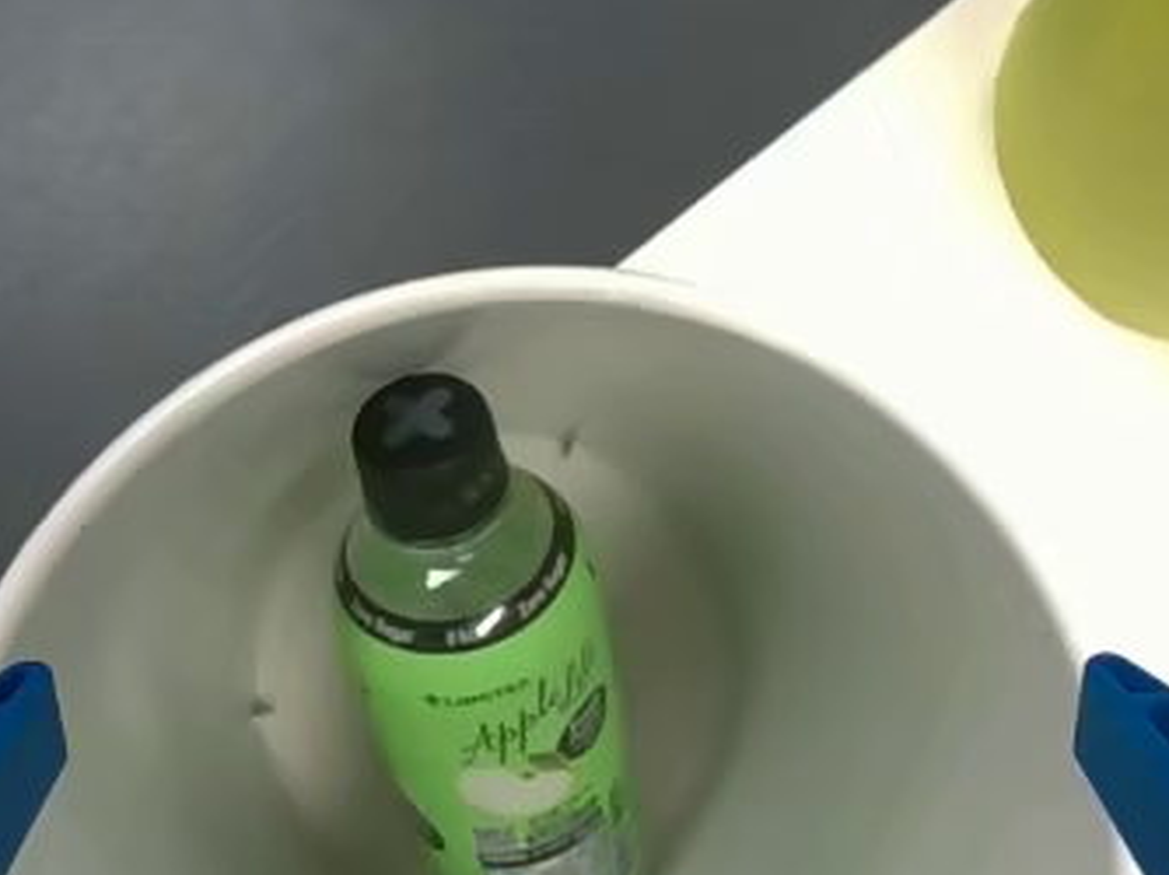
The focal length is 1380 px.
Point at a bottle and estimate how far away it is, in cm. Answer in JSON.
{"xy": [477, 631], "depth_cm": 29.8}
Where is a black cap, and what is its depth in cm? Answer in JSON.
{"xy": [425, 453], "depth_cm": 28.3}
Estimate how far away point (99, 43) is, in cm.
119.6
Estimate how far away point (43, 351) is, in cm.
116.2
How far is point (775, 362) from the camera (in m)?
0.25
